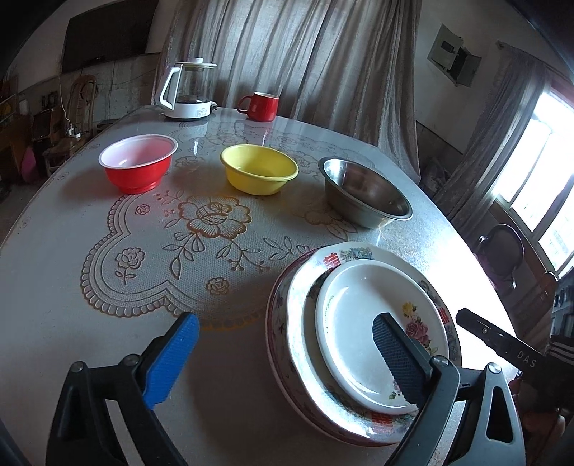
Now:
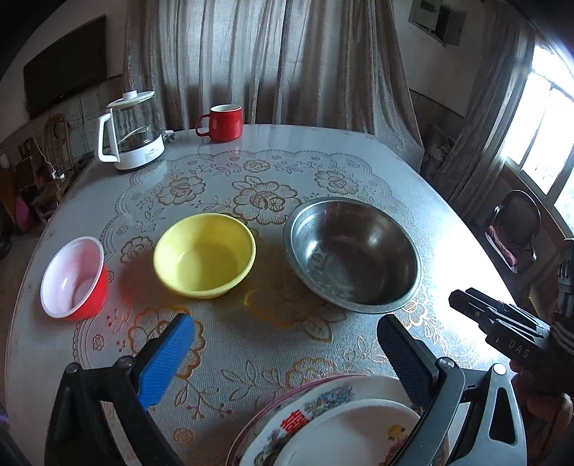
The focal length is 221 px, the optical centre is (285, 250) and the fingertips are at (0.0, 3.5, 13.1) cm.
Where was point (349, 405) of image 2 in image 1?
[373, 261]
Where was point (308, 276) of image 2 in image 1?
[340, 187]
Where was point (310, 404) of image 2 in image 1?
[344, 253]
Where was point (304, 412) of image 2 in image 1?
[340, 257]
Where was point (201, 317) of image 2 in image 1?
[248, 205]
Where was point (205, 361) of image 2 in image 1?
[249, 230]
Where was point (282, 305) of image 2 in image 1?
[311, 213]
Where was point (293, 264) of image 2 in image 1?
[327, 178]
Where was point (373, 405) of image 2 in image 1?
[391, 270]
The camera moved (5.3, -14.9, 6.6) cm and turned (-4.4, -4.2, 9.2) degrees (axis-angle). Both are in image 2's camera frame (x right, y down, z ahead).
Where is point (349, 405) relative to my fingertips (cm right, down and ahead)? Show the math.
In image 1: (373, 261)
Lens distortion: too large to triangulate
Depth by eye: about 14.4 cm
Right of the camera: about 5.3 cm
Down from the camera: about 12.8 cm
From the fingertips = (right, down, depth) - fingertips = (5.3, 12.8, 14.4) - (0.0, 3.5, 13.1) = (5.3, 9.3, 1.3) cm
Between the fingers? no
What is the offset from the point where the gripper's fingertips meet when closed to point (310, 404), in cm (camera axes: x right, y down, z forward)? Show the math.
In image 1: (344, 253)
Lens distortion: too large to triangulate
Depth by eye: about 14.5 cm
Right of the camera: about 2.0 cm
Down from the camera: about 12.4 cm
From the fingertips = (right, down, depth) - fingertips = (2.0, 12.4, 14.5) - (0.0, 3.5, 13.1) = (2.0, 8.9, 1.4) cm
Between the fingers? no
